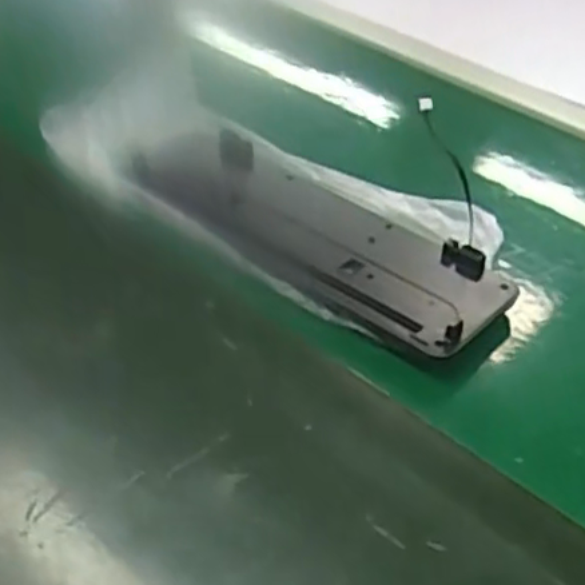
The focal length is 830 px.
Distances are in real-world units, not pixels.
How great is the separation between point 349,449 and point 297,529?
70 mm

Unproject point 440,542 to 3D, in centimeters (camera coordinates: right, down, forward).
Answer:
(8.6, 14.6, 47.1)

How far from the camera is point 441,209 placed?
683 millimetres

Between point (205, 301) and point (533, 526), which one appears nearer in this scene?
point (533, 526)

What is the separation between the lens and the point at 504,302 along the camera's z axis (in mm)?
609

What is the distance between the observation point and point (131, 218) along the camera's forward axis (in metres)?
0.804

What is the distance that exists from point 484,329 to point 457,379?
4.2 cm

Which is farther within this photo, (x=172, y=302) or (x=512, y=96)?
(x=512, y=96)

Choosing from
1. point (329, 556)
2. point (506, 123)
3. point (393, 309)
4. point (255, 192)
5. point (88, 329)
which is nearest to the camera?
point (329, 556)

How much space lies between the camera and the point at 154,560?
48.4 cm

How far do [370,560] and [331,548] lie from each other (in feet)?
0.076

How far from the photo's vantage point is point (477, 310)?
590 millimetres

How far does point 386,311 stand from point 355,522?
17.5 centimetres

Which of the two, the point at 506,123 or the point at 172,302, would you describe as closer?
the point at 172,302

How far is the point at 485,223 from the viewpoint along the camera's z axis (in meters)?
0.662

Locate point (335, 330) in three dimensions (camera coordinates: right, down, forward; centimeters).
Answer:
(3.2, 2.8, 61.0)

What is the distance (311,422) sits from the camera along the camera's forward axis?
0.542m

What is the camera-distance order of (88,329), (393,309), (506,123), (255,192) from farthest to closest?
(506,123) > (255,192) > (88,329) > (393,309)

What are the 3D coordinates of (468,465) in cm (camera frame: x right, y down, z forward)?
(11.2, 11.0, 51.8)

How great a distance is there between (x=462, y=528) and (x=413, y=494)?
3.6cm

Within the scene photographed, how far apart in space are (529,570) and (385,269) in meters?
0.264

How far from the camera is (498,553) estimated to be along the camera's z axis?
46.7cm

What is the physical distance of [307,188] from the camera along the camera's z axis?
73.0cm
